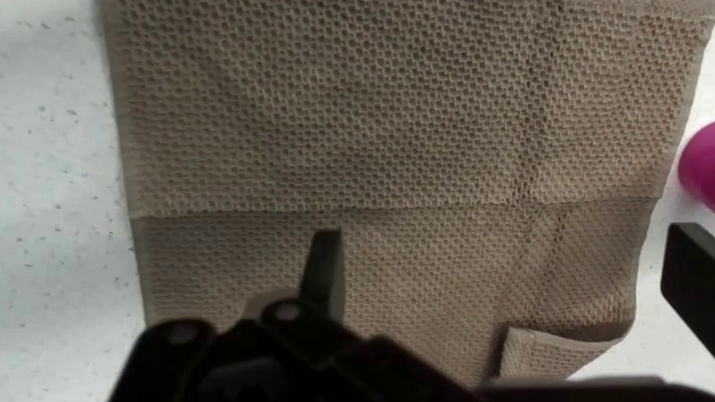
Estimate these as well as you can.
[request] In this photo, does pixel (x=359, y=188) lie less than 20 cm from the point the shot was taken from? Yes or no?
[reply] no
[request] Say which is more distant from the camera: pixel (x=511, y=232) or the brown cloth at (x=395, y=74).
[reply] pixel (x=511, y=232)
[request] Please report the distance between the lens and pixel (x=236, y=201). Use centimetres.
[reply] 32.6 cm
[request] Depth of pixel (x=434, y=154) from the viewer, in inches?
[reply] 13.5 in
